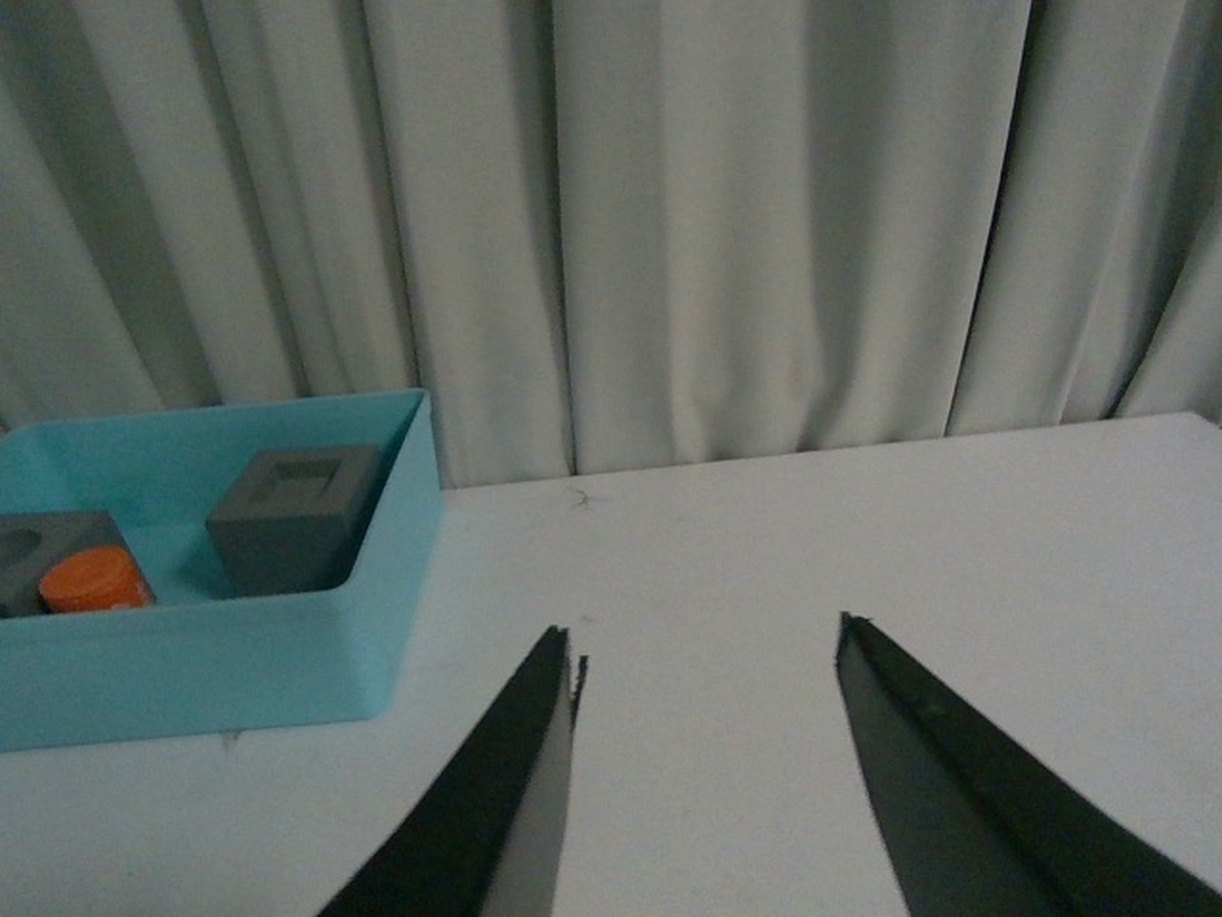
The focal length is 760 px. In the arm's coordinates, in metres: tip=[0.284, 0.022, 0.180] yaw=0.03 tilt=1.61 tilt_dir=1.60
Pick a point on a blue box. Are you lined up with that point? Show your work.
Blue box: pixel (205, 660)
Where the gripper would land if lowered straight down: below the picture
Gap right in the picture: about -0.235 m
Gap up in the picture: about 0.222 m
Picture right, in the arm's axes = (cos(yaw), sin(yaw)) = (cos(0.03), sin(0.03)) = (1.000, 0.030)
Picture up, in the arm's axes = (-sin(yaw), cos(yaw)) = (-0.030, 1.000)
Move = gap right * picture right + gap up * picture up = -0.235 * (1.000, 0.030) + 0.222 * (-0.030, 1.000) = (-0.242, 0.215) m
Goal = tip + move = (0.284, 0.022) + (-0.242, 0.215) = (0.042, 0.237) m
Length of the move = sqrt((-0.242)^2 + 0.215^2) = 0.324 m
Lined up (within 0.02 m)? 0.324 >= 0.02, so no
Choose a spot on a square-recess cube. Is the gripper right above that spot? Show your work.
Square-recess cube: pixel (287, 530)
Where the gripper would land if lowered straight down: below the picture
Gap right in the picture: about -0.224 m
Gap up in the picture: about 0.318 m
Picture right, in the arm's axes = (cos(yaw), sin(yaw)) = (cos(0.03), sin(0.03)) = (1.000, 0.030)
Picture up, in the arm's axes = (-sin(yaw), cos(yaw)) = (-0.030, 1.000)
Move = gap right * picture right + gap up * picture up = -0.224 * (1.000, 0.030) + 0.318 * (-0.030, 1.000) = (-0.234, 0.311) m
Goal = tip + move = (0.284, 0.022) + (-0.234, 0.311) = (0.050, 0.333) m
Length of the move = sqrt((-0.234)^2 + 0.311^2) = 0.389 m
Lined up (within 0.02 m)? 0.389 >= 0.02, so no
